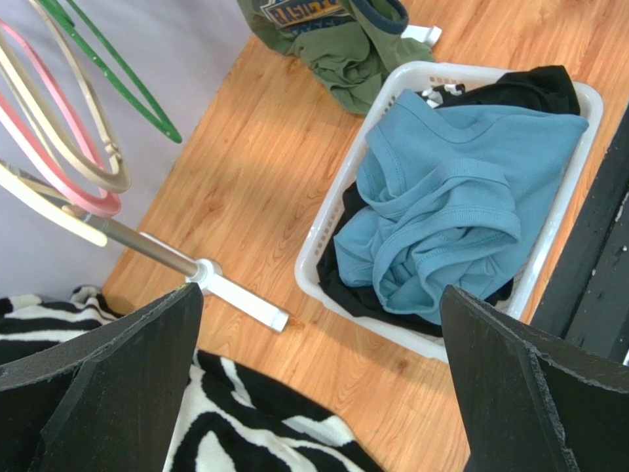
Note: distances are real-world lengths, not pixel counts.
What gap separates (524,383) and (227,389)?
0.575 metres

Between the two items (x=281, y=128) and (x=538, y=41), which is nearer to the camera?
(x=538, y=41)

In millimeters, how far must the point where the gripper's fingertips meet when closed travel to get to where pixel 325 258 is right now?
392

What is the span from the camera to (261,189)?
754mm

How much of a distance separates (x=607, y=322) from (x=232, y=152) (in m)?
0.648

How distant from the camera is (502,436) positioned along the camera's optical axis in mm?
94

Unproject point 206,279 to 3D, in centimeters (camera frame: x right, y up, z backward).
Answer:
(-17.7, -7.2, -70.3)

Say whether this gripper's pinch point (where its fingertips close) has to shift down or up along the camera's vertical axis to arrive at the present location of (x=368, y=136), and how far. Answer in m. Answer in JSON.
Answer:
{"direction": "up", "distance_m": 0.125}

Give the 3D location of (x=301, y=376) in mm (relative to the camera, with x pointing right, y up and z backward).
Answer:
(-18, -201, -605)

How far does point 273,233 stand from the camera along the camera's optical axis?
0.711 metres

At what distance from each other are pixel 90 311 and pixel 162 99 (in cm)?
40.2

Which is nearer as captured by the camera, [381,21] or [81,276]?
[381,21]

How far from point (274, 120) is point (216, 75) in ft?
0.627

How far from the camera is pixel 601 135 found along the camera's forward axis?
547 mm

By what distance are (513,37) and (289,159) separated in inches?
15.84

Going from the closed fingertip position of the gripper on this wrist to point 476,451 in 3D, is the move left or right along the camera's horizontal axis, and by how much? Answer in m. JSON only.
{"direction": "right", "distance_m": 0.040}

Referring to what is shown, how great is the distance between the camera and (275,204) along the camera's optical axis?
0.730 metres

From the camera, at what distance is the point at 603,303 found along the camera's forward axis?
0.481 m

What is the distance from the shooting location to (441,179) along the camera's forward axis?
39.4 centimetres

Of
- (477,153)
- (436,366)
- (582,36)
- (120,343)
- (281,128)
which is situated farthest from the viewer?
(281,128)

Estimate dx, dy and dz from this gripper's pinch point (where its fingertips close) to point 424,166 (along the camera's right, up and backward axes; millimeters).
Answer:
(108, 90, -277)

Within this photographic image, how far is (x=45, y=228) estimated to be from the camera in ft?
2.358

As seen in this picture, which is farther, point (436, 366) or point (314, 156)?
point (314, 156)

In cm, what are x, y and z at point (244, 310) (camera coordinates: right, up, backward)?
(-10.9, -11.6, -66.3)

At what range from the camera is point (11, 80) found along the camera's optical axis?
0.318 m

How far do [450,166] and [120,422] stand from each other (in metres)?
0.353

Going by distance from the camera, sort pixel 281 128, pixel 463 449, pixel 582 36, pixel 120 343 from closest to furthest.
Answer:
pixel 120 343, pixel 463 449, pixel 582 36, pixel 281 128
